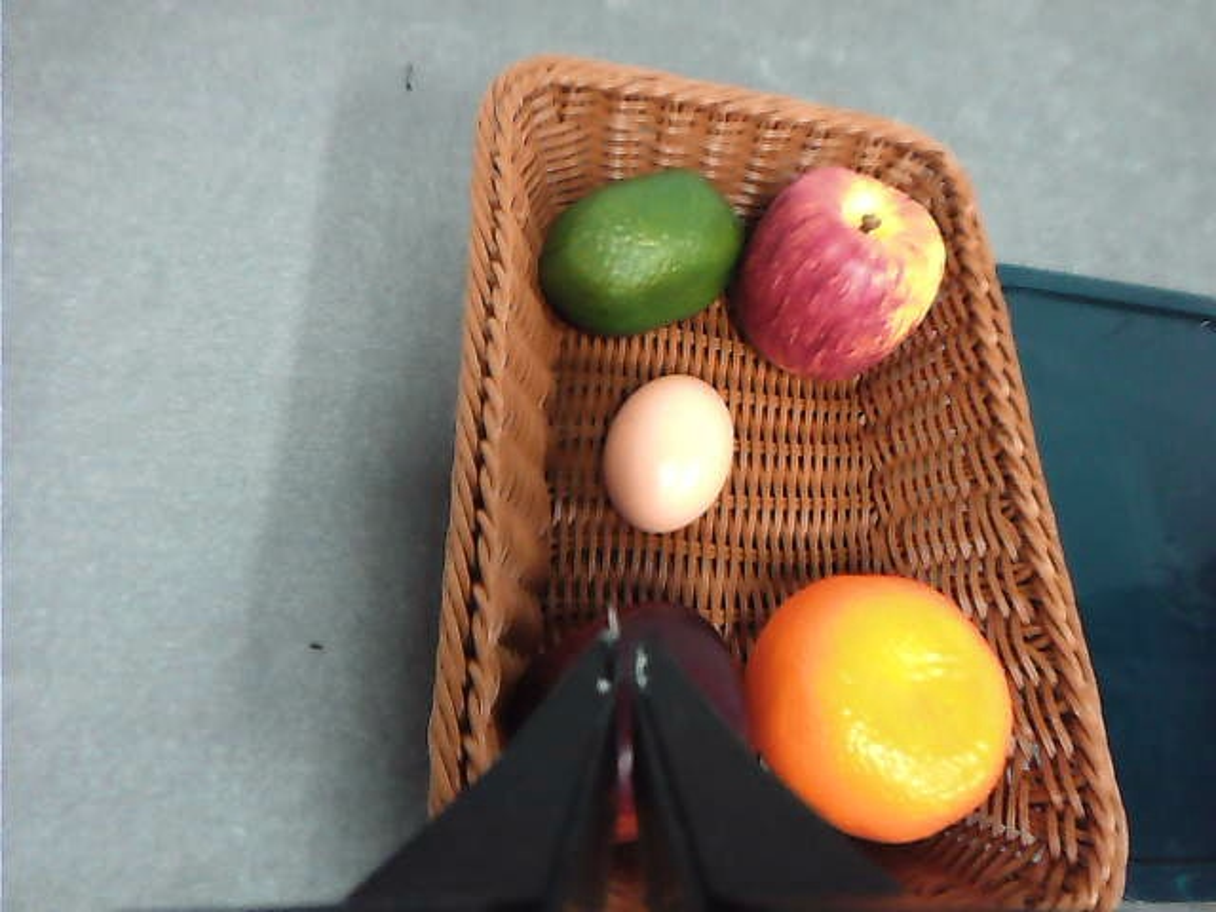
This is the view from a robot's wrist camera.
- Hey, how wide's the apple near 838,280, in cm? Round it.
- 7 cm
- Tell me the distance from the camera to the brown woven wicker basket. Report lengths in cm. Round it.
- 33 cm
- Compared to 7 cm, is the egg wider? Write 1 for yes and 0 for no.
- 0
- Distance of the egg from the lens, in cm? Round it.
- 29 cm
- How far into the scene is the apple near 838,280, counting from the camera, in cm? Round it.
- 30 cm
